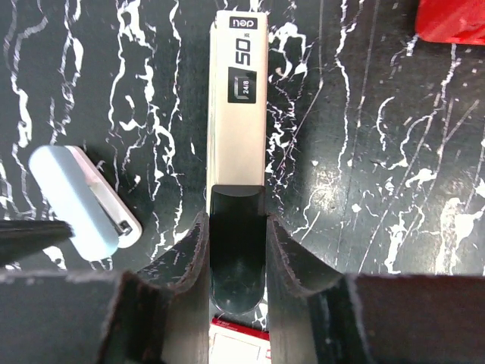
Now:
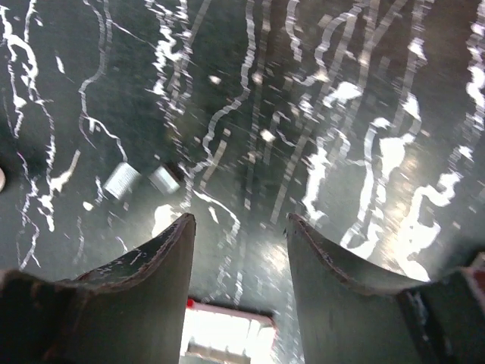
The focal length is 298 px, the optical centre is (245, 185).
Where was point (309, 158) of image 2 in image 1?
[391, 227]
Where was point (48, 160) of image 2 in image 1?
[176, 218]
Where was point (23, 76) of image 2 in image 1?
[163, 156]
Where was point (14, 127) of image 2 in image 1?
[152, 193]
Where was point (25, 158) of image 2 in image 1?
[158, 216]
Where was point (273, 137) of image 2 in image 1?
[360, 209]
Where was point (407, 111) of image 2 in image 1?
[478, 193]
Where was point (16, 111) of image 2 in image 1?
[155, 181]
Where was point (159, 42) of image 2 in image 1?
[272, 133]
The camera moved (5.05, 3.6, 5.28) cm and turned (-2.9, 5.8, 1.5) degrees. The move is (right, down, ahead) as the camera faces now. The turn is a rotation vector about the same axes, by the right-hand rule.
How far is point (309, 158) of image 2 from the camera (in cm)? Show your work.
In image 1: (391, 227)
Lens distortion: small
Corrected for the turn = (391, 227) rotated by (2.9, -5.8, -1.5) degrees = (355, 207)
Disparity in y = 207 - 158 = 49 px
Pixels from centre = 207 - 185 = 22 px
Depth = (focal length * move down - pixels from centre * move ahead) / disparity = (298 * 3.6 - 22 * 5.28) / 49 = (1072.8 - 116.16) / 49 = 956.64 / 49 = 19.5 cm
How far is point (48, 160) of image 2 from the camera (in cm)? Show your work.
In image 1: (176, 218)
Lens distortion: small
Corrected for the turn = (176, 218) rotated by (2.9, -5.8, -1.5) degrees = (144, 206)
Disparity in x = 144 - 48 = 96 px
Pixels from centre = 144 - 245 = -101 px
Depth = (focal length * move right - pixels from centre * move ahead) / disparity = (298 * 5.05 - (-101) * 5.28) / 96 = (1504.9 - (-533.28)) / 96 = 2038.18 / 96 = 21.2 cm
